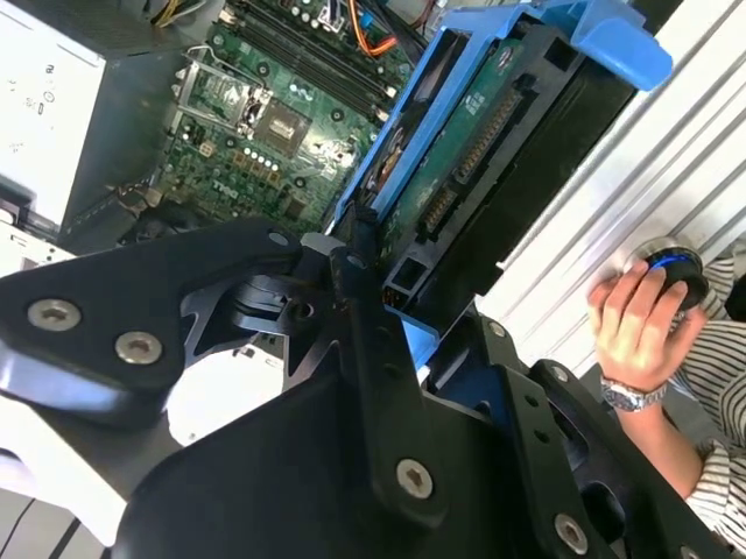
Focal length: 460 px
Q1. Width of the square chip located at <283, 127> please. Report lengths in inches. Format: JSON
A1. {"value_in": 1.6}

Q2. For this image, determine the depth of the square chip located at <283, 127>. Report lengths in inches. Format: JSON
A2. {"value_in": 16.7}

